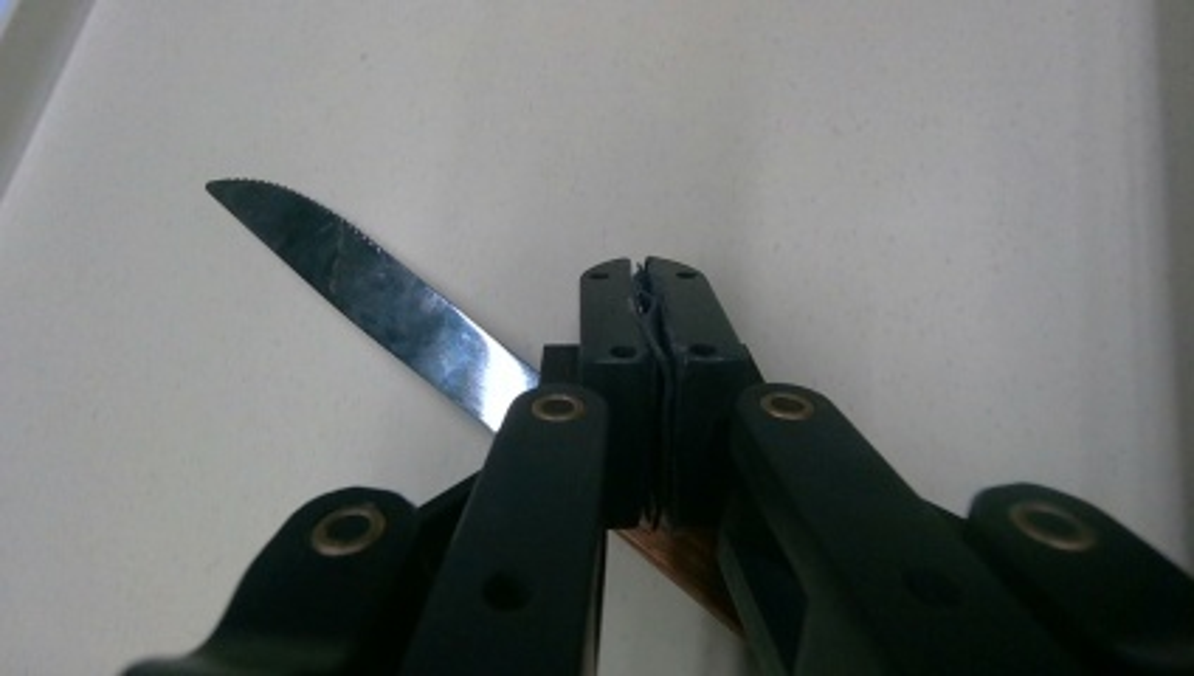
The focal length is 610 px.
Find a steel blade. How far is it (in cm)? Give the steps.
Pixel: (392, 302)
Endpoints: (346, 317), (394, 257)
Apparent size = √((394 − 346)² + (317 − 257)²) = 77 px
True size ≈ 1.5 cm
Depth = focal length × true size ÷ apparent size = 610 × 1.5 ÷ 77 = 11.9 cm
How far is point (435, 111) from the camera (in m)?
0.14
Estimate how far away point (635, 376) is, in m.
0.08
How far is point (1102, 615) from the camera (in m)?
0.05
